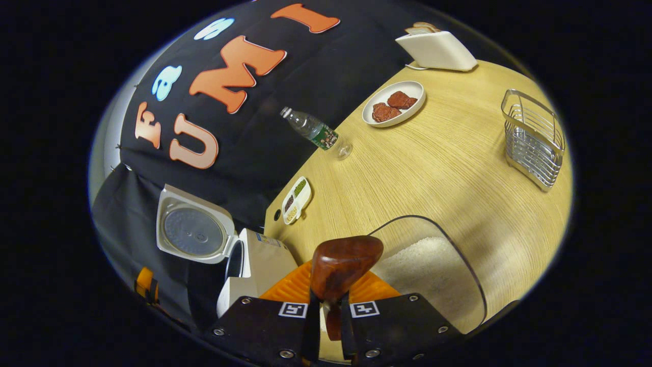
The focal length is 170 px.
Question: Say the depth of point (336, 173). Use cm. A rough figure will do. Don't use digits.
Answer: Forty-eight centimetres

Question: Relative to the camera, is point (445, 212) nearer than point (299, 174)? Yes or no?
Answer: Yes

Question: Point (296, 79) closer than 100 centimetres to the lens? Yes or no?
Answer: Yes

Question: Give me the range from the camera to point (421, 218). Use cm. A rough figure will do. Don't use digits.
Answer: Twenty-one centimetres

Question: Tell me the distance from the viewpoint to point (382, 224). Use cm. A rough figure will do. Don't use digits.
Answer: Twenty-seven centimetres

